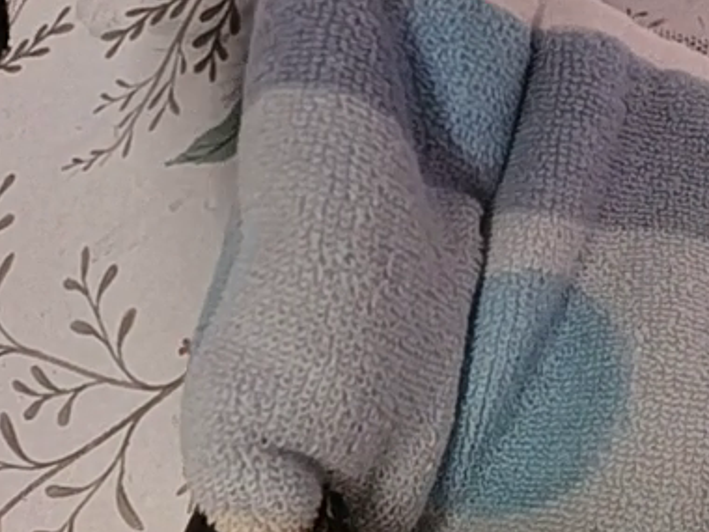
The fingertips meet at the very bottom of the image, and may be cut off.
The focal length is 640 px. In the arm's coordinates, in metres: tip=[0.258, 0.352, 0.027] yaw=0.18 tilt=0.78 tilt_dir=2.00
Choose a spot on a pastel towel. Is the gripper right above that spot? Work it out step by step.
Pastel towel: at (532, 299)
Going straight down, the gripper lands at: (272, 520)
Error right in the picture ≈ 0.044 m
Error up in the picture ≈ 0.034 m
Picture right, in the arm's axes = (cos(yaw), sin(yaw)) = (cos(0.18), sin(0.18)) = (0.984, 0.179)
Picture up, in the arm's axes = (-sin(yaw), cos(yaw)) = (-0.179, 0.984)
Move = error right × picture right + error up × picture up = 0.044 × (0.984, 0.179) + 0.034 × (-0.179, 0.984) = (0.037, 0.041) m
New position = tip + move = (0.258, 0.352) + (0.037, 0.041) = (0.295, 0.393) m
Length of the move = √(0.037² + 0.041²) = 0.055 m
Lined up (within 0.02 m)? 0.055 ≥ 0.02, so no
